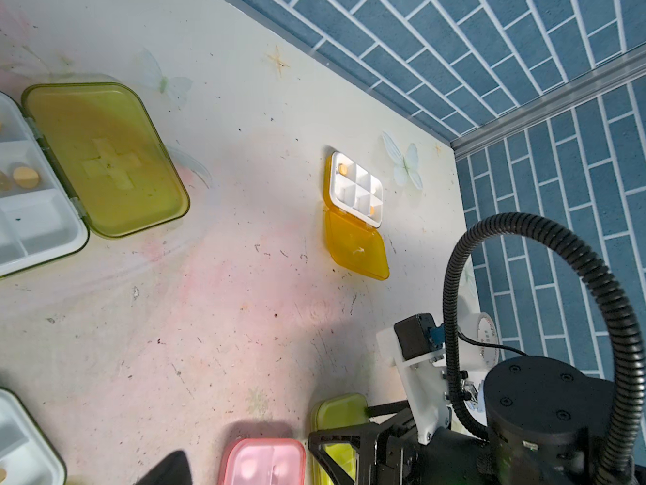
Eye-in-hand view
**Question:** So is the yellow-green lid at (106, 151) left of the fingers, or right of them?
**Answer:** left

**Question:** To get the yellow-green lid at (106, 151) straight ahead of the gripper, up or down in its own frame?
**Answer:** up

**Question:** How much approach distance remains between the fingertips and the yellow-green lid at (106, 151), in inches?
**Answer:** 7.1 in

